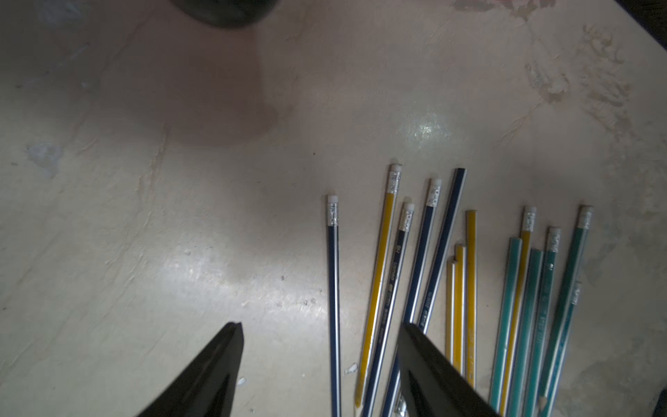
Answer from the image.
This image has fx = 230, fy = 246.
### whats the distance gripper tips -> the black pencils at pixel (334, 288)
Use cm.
Distance from the claw tips to the black pencils at pixel (334, 288) is estimated at 6.3 cm.

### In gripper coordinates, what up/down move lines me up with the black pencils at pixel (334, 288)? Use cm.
The up/down move of the end effector in its own frame that lines it up with the black pencils at pixel (334, 288) is 3.2 cm down.

